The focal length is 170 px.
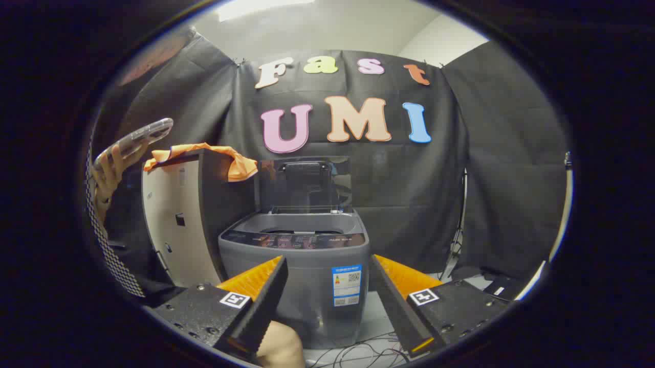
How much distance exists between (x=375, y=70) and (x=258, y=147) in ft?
2.940

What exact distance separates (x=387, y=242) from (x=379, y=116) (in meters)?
0.760

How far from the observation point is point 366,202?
2.661 ft

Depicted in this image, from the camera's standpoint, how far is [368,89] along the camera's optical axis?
0.764 metres

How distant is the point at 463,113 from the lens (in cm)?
71.5

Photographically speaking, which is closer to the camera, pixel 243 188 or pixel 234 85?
pixel 243 188

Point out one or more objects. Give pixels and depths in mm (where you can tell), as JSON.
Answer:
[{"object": "tall dark cabinet", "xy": [217, 204], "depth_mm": 332}, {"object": "grey top-loading washing machine", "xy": [302, 271]}]

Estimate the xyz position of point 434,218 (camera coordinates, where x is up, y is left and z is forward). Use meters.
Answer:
(-0.180, -0.572, 0.810)

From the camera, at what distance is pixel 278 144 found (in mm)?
807

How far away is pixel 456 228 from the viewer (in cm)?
81.8

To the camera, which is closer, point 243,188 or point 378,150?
point 243,188

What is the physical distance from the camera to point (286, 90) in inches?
30.52

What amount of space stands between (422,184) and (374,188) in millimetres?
272

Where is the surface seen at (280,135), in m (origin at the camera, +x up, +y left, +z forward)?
(0.329, 0.269, 0.803)

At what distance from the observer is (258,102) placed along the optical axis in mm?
792

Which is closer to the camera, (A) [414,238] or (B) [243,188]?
(B) [243,188]

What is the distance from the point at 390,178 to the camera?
802 millimetres

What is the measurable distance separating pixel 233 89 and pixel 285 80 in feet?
1.219
